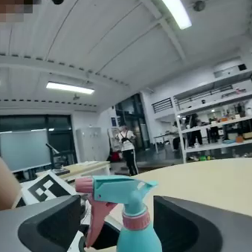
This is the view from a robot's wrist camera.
Is it more than 2 m from the camera to the surface at (21, 124)? Write 1 for yes and 0 for no. 1
Is it more than 1 m from the camera to the surface at (88, 57)? Write 1 for yes and 0 for no. 1
Is it more than 1.6 m from the camera to the surface at (53, 94)? Write 1 for yes and 0 for no. 1
Is it more than 2 m from the camera to the surface at (27, 151)? Write 1 for yes and 0 for no. 1
Is it more than 3.1 m from the camera to the surface at (40, 63)? Write 1 for yes and 0 for no. 0
Is it more than 2 m from the camera to the surface at (73, 174)? Write 1 for yes and 0 for no. 0
Report the depth value at the surface at (46, 150). [metres] 3.31 m
I want to know how far the surface at (21, 124) is from the surface at (46, 150). [metres] 1.25 m
